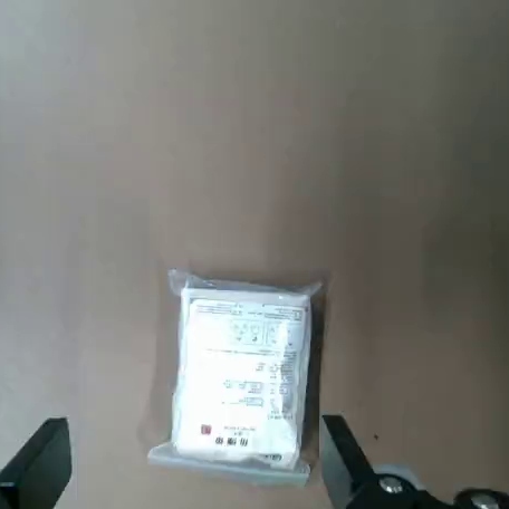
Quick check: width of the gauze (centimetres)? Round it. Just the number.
8

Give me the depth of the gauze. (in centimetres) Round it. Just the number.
26

